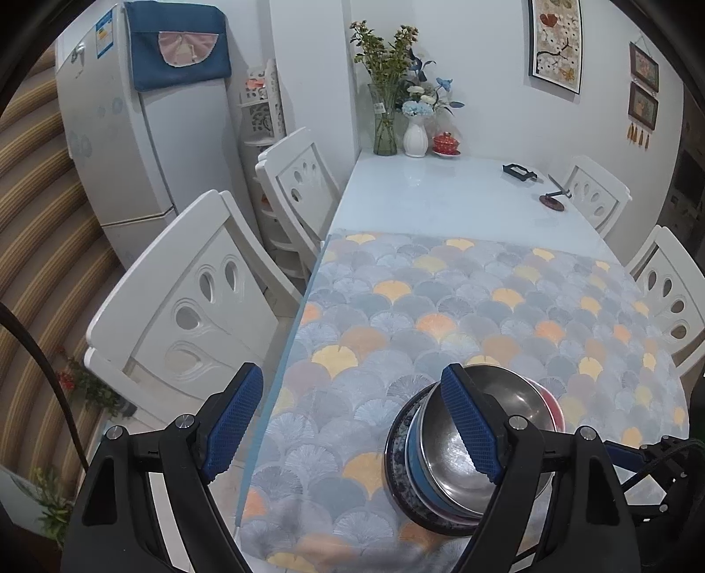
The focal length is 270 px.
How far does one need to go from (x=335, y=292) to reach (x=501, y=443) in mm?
360

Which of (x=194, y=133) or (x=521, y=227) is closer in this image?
(x=521, y=227)

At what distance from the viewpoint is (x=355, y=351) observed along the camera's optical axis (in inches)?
13.33

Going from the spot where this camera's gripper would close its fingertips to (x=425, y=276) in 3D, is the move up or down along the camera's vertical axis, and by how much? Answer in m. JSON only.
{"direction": "up", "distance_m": 0.064}

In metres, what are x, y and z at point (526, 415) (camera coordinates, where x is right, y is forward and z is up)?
(0.139, 0.164, -0.095)

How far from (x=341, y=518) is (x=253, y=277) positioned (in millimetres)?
414

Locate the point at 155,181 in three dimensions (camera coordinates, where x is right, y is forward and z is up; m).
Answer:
(-0.608, 0.632, 0.354)

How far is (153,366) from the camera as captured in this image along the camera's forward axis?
26.6cm

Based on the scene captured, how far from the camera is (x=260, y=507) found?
20.3 centimetres

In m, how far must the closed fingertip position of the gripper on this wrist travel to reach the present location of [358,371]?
0.198

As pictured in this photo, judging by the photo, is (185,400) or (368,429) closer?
(368,429)

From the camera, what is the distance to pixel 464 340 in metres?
0.338

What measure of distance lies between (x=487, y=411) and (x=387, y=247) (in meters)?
0.429

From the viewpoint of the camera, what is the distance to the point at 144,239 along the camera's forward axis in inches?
31.47

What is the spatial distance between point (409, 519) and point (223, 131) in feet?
4.208

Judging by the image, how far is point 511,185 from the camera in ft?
2.400

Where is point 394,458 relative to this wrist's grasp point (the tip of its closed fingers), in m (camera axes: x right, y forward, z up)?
(0.043, 0.094, -0.123)

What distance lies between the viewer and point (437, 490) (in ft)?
0.405

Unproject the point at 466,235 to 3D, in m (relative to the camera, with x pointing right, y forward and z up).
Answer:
(0.246, 0.520, 0.123)

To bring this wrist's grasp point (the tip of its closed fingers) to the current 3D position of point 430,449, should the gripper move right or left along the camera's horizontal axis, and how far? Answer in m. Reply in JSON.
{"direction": "right", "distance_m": 0.050}

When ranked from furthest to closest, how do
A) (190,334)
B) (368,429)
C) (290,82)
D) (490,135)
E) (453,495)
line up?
(490,135) > (290,82) > (190,334) > (368,429) > (453,495)

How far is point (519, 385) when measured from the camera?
0.581 ft

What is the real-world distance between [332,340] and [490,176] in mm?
808

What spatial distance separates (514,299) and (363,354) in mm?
262

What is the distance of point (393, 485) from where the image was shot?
20.1 centimetres

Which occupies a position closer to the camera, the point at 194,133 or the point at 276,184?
the point at 276,184

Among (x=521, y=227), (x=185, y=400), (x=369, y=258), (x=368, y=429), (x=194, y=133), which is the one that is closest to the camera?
(x=368, y=429)
